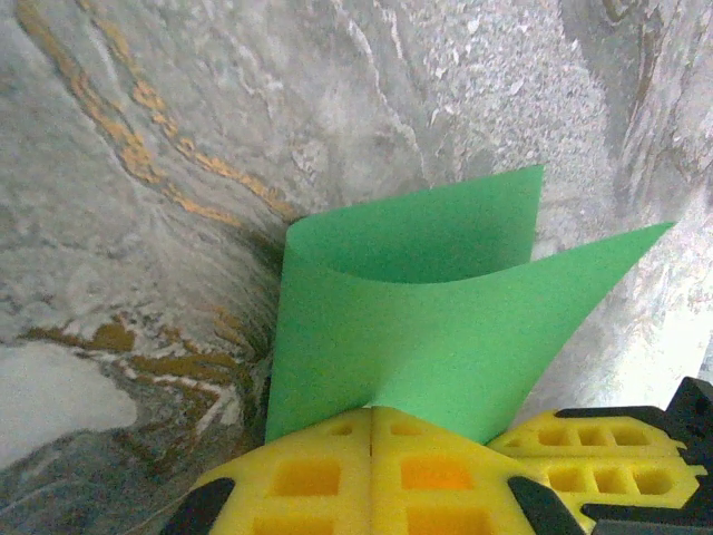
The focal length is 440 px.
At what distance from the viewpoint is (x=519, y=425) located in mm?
170

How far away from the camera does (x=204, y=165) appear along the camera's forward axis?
2.49 inches

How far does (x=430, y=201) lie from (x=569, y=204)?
0.243 feet

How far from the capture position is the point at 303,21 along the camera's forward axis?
6.7 centimetres

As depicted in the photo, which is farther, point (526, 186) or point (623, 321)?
point (623, 321)

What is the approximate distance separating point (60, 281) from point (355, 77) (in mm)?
55

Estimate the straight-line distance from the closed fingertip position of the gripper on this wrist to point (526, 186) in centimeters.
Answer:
8.0

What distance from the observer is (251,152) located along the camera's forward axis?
67mm

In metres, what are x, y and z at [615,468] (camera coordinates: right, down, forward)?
(0.079, 0.063, 0.135)

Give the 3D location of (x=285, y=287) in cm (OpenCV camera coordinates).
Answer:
(-1.3, 0.3, 7.4)

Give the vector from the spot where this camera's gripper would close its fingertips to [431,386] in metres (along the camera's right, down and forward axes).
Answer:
(0.017, -0.004, 0.020)

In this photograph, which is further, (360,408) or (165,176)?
(360,408)

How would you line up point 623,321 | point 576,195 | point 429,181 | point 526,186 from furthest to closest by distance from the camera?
point 623,321, point 576,195, point 526,186, point 429,181

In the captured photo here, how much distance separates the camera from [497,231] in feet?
0.40

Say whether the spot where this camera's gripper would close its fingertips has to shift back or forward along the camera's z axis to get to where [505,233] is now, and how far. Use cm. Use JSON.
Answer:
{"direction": "forward", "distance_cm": 3.2}

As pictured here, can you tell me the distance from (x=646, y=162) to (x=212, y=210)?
0.19m

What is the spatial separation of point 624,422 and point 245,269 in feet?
0.49

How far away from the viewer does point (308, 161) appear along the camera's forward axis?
7.5 centimetres

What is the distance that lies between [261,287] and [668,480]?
13.6 cm

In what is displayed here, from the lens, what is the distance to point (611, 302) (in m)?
0.21

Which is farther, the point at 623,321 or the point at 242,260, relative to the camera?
the point at 623,321

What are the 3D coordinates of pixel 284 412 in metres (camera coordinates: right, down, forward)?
(-0.014, 0.027, 0.082)

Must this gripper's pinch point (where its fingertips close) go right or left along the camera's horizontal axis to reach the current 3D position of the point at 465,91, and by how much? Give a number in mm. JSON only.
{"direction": "right", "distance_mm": 21}

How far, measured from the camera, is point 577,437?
0.15 m

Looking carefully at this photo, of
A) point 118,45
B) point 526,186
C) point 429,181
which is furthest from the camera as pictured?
point 526,186

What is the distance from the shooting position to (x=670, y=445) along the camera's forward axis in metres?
0.14
